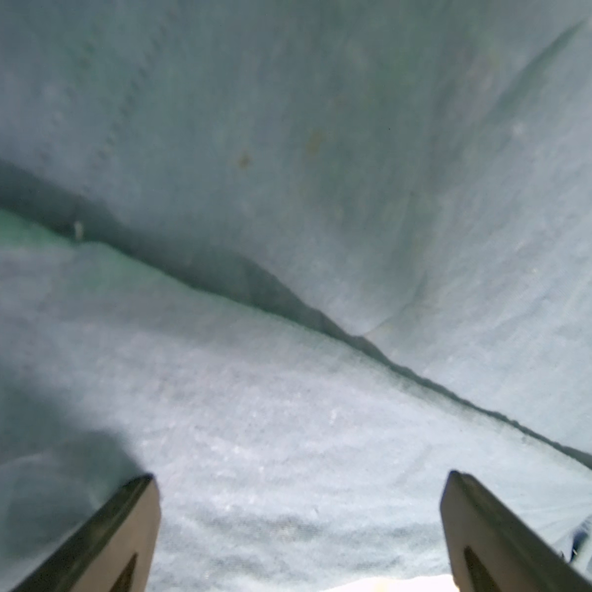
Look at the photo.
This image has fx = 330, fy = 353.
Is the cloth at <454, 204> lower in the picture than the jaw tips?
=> Nope
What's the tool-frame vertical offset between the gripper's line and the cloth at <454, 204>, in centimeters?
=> Up: 6.9 centimetres
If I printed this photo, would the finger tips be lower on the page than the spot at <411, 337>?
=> Yep
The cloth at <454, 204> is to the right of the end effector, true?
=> Yep
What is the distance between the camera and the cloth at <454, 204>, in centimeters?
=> 8.9 centimetres
